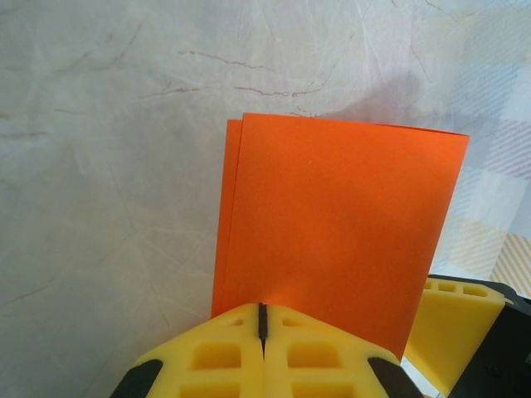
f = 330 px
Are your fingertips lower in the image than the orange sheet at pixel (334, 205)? yes
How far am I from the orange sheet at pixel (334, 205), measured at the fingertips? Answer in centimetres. 4.0cm
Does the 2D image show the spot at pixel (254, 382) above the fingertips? no
